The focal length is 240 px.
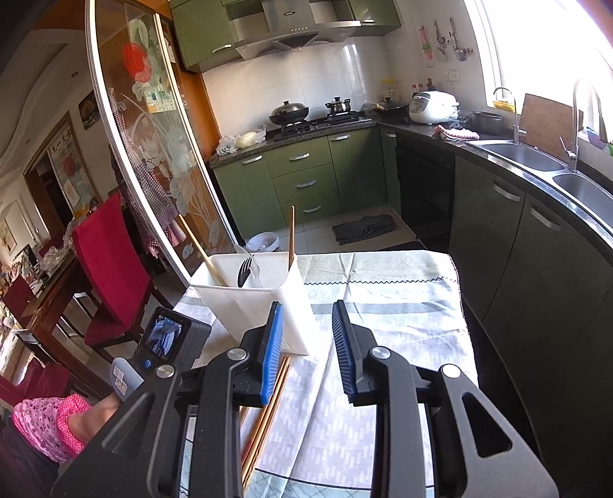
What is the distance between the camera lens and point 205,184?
5.038 ft

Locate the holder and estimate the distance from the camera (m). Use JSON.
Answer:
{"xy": [261, 291], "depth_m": 0.248}

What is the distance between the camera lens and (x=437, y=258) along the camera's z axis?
1.402 feet

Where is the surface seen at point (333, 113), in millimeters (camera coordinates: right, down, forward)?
(238, -1133, 1671)

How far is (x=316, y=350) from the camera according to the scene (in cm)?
34.2

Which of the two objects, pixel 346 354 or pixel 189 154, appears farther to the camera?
pixel 189 154

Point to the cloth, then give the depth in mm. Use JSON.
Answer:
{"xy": [295, 408], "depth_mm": 272}

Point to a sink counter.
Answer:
(536, 161)

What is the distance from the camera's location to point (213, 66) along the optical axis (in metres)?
1.457

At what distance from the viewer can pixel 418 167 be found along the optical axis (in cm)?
114.1

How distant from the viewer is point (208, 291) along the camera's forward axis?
27.9 centimetres

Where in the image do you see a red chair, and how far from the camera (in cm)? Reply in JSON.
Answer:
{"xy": [111, 268], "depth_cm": 85.2}

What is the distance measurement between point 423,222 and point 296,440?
4.535ft

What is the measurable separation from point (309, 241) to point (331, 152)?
0.724 meters

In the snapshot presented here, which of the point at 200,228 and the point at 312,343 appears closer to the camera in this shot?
the point at 312,343

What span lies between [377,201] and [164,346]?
6.328 feet

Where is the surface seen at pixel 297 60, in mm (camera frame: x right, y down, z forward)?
(-67, -1714, 1587)

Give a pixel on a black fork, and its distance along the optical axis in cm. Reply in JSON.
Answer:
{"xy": [244, 270], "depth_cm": 30.6}

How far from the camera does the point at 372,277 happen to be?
436 millimetres

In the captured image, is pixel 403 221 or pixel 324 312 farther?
pixel 403 221

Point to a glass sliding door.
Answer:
(161, 153)

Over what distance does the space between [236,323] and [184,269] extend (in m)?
0.836

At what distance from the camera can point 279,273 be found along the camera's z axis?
29.9cm
